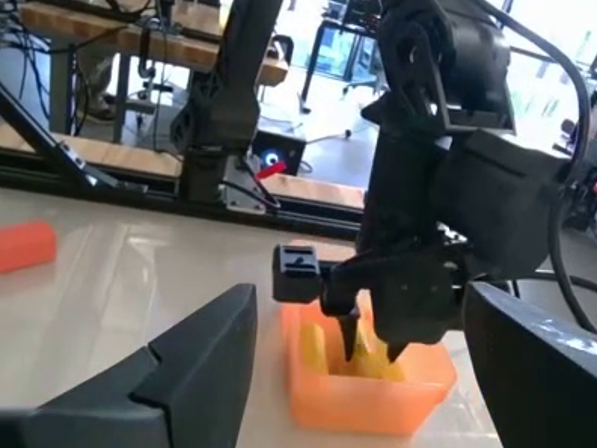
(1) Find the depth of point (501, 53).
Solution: 29.4 cm
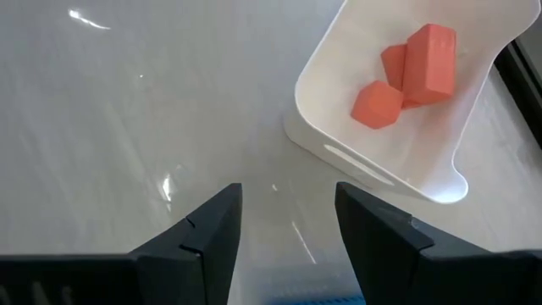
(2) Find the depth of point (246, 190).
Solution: 24.2 cm
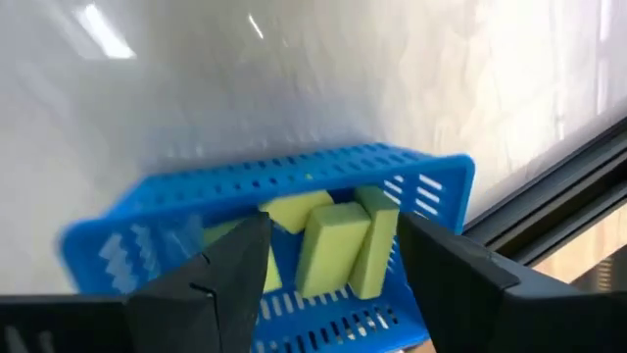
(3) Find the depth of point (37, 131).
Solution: 13.1 cm
